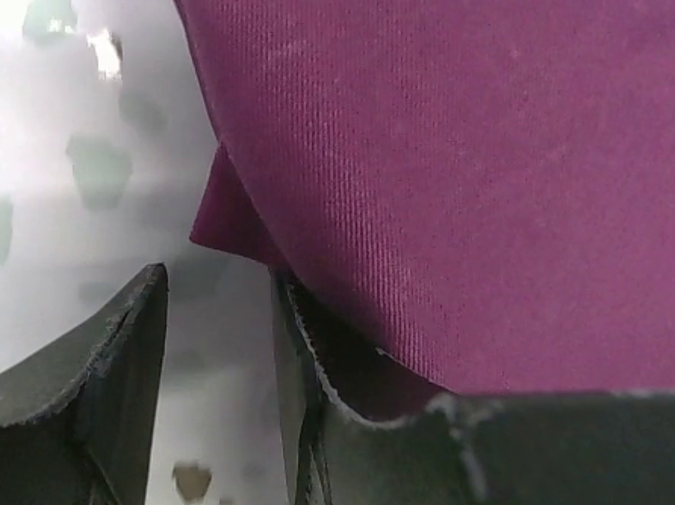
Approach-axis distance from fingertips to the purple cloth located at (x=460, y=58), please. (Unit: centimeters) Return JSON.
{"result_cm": 1.8}
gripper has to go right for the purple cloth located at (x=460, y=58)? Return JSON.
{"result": true}
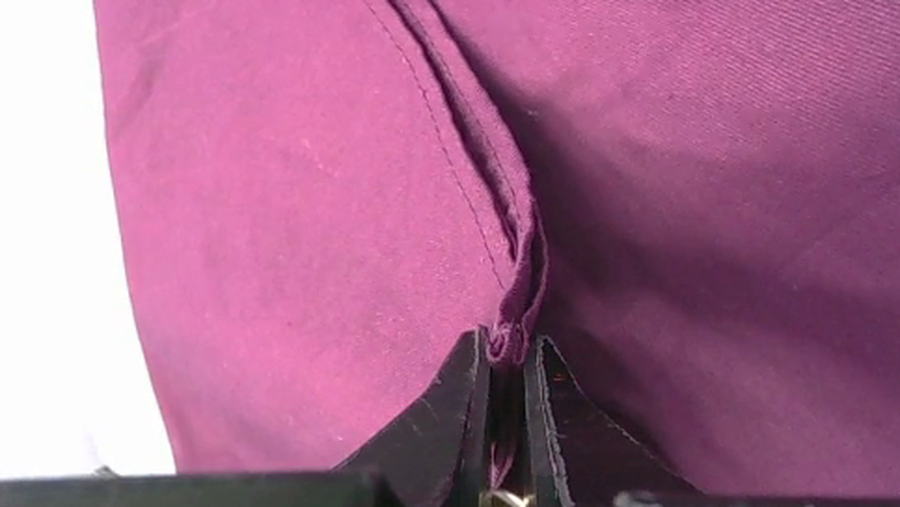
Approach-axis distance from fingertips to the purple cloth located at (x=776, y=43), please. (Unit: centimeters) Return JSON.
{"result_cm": 2.6}
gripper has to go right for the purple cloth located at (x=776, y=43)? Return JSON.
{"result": true}
